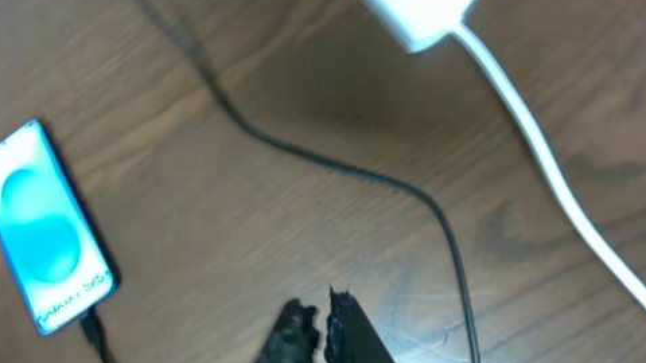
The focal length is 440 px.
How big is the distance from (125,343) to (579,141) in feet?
1.135

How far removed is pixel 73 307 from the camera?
1.041 ft

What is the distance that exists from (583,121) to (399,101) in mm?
121

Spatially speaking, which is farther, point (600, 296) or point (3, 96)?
point (3, 96)

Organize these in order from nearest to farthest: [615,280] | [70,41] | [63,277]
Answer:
[615,280] < [63,277] < [70,41]

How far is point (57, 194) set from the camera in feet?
1.083

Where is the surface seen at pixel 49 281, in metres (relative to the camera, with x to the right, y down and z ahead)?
(-0.207, 0.076, 0.322)

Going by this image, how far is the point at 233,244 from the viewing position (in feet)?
1.031

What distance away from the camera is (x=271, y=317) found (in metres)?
0.303

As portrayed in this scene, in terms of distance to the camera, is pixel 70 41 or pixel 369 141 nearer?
pixel 369 141

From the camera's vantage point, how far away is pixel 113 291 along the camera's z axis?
32.0cm

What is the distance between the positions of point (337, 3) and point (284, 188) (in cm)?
14.5

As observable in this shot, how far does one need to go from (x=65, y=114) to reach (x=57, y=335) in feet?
0.571

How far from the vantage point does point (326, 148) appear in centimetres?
31.4

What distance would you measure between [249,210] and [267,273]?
0.154 ft

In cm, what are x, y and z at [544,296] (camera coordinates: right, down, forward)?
(14.0, 7.3, 28.0)

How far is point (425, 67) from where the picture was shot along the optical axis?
31.2 centimetres

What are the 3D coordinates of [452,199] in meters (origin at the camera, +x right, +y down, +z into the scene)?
(0.087, 0.012, 0.296)

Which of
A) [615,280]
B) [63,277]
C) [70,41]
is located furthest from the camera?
[70,41]

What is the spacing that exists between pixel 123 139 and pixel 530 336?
0.323 m

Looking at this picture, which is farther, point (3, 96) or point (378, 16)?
point (3, 96)

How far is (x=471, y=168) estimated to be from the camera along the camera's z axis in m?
0.297

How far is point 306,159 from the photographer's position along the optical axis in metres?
0.315
